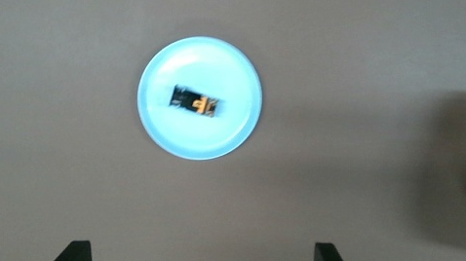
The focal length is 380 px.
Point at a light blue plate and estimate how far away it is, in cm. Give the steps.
Position in the image: (205, 65)
Endpoints: (137, 98), (261, 98)
Size in pixels = 261 − 137 = 124 px
True size ≈ 18.8 cm
Distance from the camera = focal length × true size / size in pixels = 380 × 18.8 / 124 = 57.6 cm
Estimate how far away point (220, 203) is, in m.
0.611
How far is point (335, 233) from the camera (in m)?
0.620
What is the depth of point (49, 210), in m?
0.609
